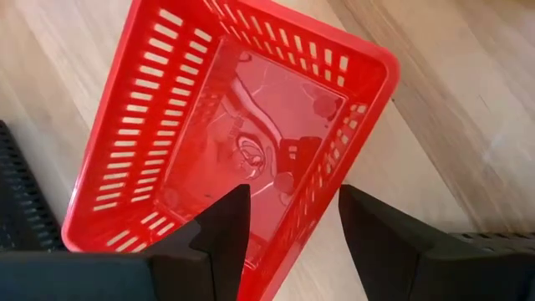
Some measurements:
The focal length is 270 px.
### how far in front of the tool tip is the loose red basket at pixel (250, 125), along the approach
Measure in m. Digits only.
0.074

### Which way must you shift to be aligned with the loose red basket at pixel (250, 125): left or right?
left

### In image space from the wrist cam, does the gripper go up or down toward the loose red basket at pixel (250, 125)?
up

